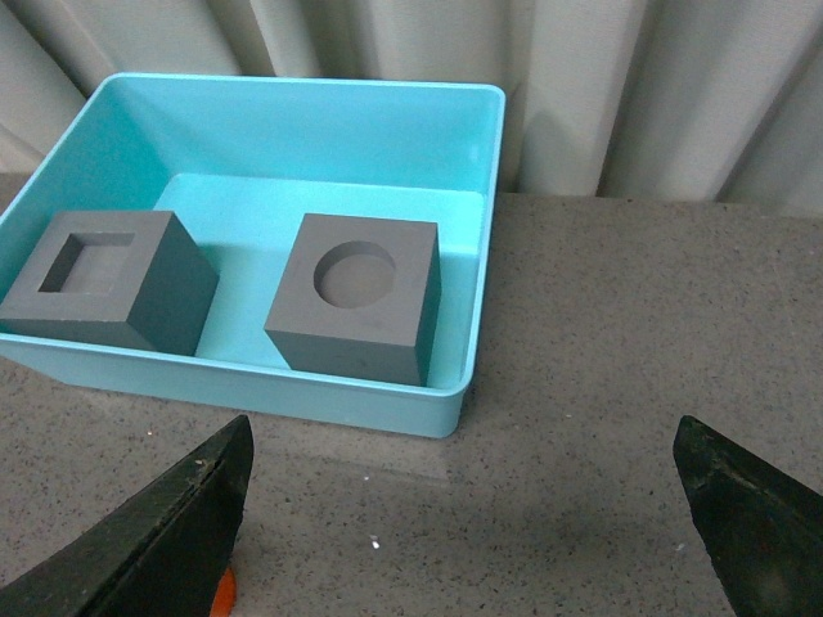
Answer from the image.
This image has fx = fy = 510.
Question: If you faced the camera, which of your ears, left or right, would be farther from the blue box at x=241, y=154?
Answer: left

Question: Nudging the blue box at x=241, y=154 so it sits further from the image's vertical centre line means moving it which way, right or left?
Answer: left

